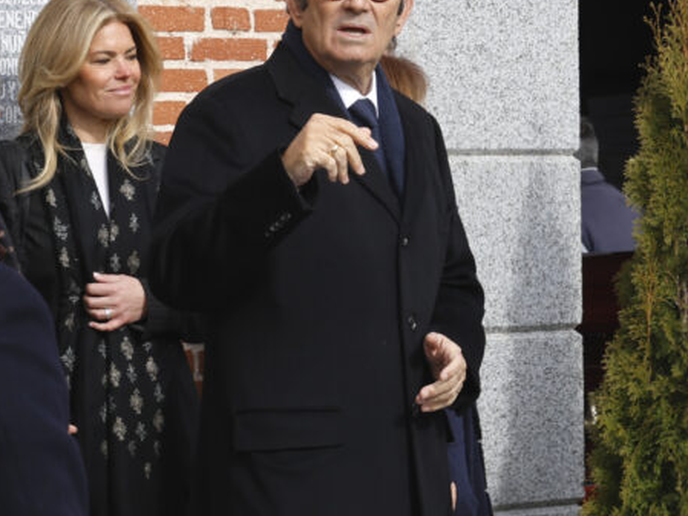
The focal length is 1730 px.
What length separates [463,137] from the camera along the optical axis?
5.65 m

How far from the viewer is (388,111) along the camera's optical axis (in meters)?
3.89

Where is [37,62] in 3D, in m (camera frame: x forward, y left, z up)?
(4.70, 0.82, 0.53)

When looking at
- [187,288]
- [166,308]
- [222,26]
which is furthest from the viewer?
[222,26]

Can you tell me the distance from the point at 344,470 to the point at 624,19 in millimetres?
9659

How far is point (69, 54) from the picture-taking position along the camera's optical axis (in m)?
4.65

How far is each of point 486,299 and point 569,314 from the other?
34 centimetres

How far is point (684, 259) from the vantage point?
489 cm

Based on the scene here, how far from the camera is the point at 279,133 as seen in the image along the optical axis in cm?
371

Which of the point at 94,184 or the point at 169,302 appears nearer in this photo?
the point at 169,302

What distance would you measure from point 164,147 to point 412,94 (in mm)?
704

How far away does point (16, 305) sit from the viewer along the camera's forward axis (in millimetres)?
1933

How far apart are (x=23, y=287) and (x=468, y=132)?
380 cm

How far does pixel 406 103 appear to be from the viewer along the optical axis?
4049 mm

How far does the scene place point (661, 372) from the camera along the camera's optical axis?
493 centimetres

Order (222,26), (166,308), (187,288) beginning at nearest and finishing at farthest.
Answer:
(187,288)
(166,308)
(222,26)

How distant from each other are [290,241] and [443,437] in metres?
0.57

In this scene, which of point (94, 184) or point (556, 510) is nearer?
point (94, 184)

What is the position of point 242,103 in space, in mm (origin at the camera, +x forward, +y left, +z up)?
(3752, 219, 335)

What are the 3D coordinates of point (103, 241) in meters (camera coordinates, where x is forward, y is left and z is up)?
(4.53, 0.62, 0.04)

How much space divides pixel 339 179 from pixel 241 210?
217 mm

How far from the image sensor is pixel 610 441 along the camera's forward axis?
4.97m

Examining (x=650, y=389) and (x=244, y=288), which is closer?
(x=244, y=288)
